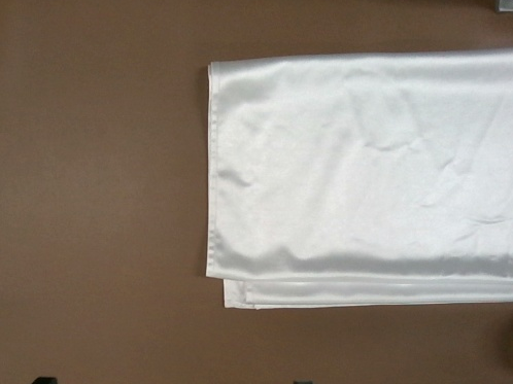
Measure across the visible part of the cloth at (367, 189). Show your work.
Real span ≈ 35.4 cm
Edges: (364, 55), (371, 303)
Span in pixels = √((371 - 364)² + (303 - 55)²) = 248 px
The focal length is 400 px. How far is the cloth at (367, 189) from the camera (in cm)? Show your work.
Depth = focal length · real span / span in pixels = 400 · 35.4 / 248 = 57.1 cm
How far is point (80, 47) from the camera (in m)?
0.58
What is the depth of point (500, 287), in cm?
57.2
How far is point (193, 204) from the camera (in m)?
0.59
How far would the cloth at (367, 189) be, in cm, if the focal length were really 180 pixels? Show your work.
Depth = focal length · real span / span in pixels = 180 · 35.4 / 248 = 25.7 cm
